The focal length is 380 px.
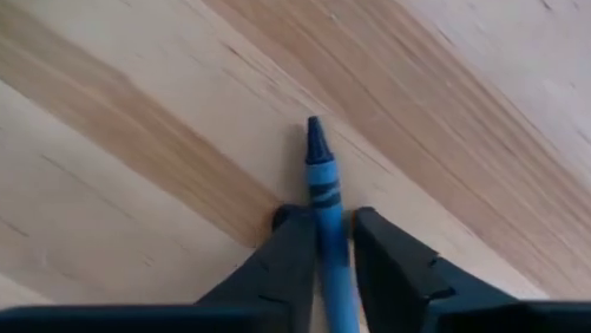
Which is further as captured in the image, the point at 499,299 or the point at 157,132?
the point at 157,132

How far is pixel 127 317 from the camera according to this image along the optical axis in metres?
0.035

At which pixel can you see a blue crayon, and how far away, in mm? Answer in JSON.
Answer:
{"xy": [322, 201], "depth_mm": 94}

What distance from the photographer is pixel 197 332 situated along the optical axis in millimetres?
35

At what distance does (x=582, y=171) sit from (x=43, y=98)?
0.141 meters

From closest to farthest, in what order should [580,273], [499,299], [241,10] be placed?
1. [499,299]
2. [241,10]
3. [580,273]

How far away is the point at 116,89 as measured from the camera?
0.277 feet

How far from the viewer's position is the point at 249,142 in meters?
0.092

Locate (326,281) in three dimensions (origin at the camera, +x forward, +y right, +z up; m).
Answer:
(0.101, 0.008, -0.030)

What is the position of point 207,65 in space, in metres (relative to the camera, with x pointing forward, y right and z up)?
(0.086, -0.020, 0.023)

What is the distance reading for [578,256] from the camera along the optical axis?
0.387ft

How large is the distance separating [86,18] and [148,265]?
0.059 metres

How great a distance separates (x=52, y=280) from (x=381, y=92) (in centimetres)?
9.4

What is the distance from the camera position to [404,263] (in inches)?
2.84

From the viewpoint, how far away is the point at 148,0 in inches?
3.14

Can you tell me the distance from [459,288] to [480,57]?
0.195ft

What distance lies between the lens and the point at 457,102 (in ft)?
0.317
